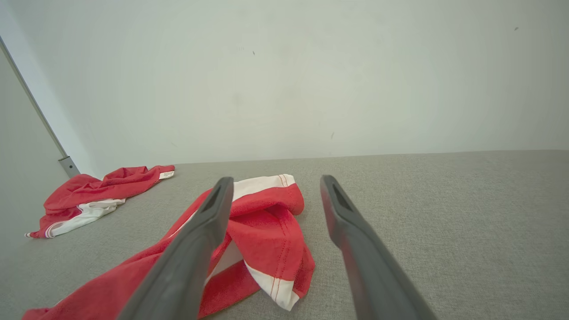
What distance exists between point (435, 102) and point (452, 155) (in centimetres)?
18.6

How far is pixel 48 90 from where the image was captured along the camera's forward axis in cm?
84.6

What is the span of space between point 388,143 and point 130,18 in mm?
844

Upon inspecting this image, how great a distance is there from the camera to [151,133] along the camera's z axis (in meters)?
0.81

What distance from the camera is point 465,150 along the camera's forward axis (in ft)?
1.73

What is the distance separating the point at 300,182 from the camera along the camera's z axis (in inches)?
14.77

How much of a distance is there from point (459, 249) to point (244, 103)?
60.2cm

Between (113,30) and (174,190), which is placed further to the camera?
(113,30)

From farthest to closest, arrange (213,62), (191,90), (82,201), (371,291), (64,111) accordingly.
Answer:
(64,111)
(191,90)
(213,62)
(82,201)
(371,291)

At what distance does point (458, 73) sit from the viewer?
0.47 meters

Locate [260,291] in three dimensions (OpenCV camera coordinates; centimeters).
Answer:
(-2.5, 11.4, 21.4)

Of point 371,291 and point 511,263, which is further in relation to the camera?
point 511,263

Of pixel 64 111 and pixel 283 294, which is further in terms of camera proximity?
pixel 64 111

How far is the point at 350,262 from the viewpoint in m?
0.07

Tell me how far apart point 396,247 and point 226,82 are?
61.4cm

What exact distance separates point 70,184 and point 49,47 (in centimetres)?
70.7

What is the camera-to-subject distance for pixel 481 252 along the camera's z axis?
0.664 feet

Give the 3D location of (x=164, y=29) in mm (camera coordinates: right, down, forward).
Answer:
(-354, -432, 619)

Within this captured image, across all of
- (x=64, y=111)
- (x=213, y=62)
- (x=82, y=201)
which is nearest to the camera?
(x=82, y=201)

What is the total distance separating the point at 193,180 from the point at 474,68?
655 millimetres

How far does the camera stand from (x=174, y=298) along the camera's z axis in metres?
0.06

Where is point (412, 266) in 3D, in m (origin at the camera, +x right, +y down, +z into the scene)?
(0.120, 0.085, 0.203)

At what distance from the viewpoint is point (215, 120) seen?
2.303 ft
